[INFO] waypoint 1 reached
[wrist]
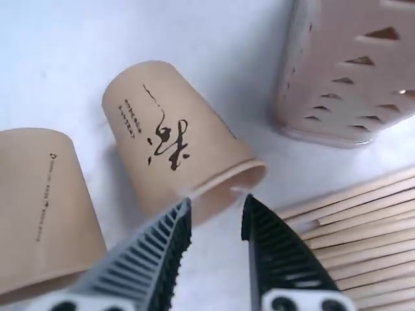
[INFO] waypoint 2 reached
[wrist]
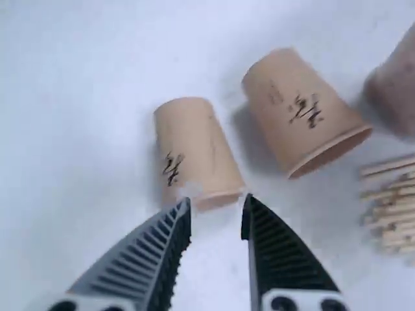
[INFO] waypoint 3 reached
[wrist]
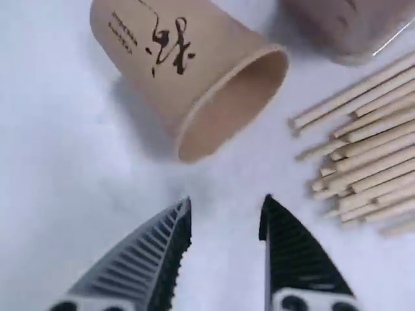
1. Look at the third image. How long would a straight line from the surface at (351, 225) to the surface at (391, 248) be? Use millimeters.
Somewhere around 24 mm.
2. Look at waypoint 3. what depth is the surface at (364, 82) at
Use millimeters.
Maybe 162 mm.
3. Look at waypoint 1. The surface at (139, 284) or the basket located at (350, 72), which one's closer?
It's the surface at (139, 284).
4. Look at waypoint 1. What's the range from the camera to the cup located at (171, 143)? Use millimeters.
136 mm from the camera.
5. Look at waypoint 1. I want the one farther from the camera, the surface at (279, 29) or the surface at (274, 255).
The surface at (279, 29) is the more distant one.
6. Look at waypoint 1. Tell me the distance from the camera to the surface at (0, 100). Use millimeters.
About 232 mm from the camera.
